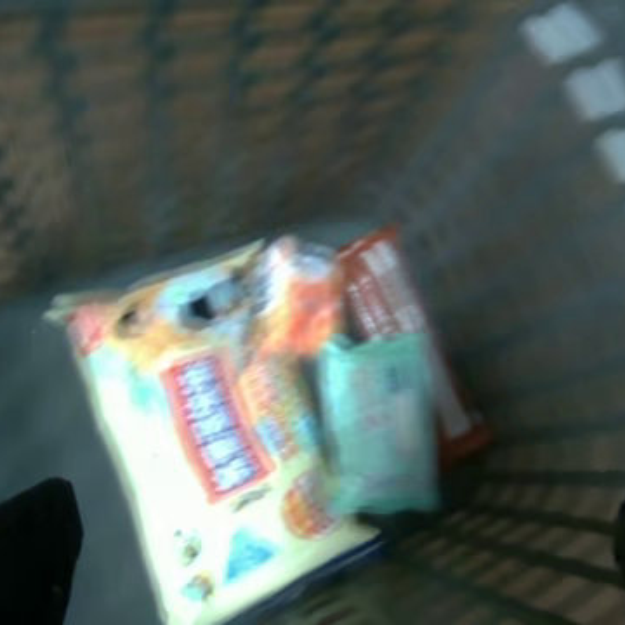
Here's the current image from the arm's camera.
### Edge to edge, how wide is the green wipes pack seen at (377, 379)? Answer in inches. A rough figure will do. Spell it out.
Three inches

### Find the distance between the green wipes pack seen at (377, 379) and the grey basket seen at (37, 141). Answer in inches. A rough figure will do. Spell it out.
Nine inches

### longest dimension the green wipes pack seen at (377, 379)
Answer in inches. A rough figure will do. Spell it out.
Four inches

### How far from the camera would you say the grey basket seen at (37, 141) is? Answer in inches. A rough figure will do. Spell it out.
Nine inches

